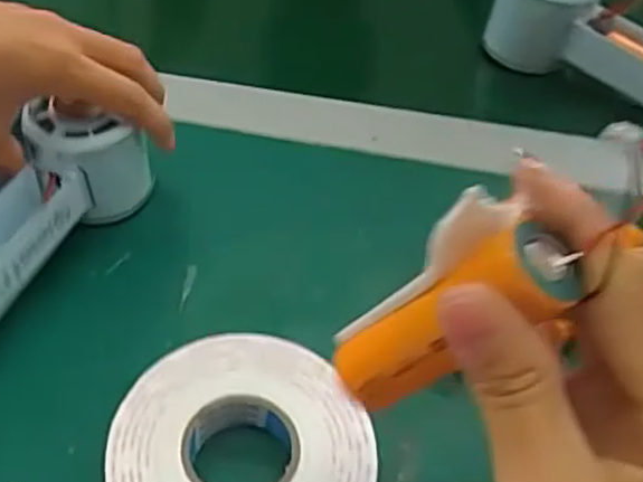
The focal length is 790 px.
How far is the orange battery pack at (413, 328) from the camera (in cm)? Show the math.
Opposite edges: (338, 375), (577, 260)
Actual span ≈ 6.6 cm
Apparent span = sqrt((577 - 338)^2 + (375 - 260)^2) = 265 px
Distance = focal length * actual span / apparent span = 790 * 6.6 / 265 = 19.7 cm
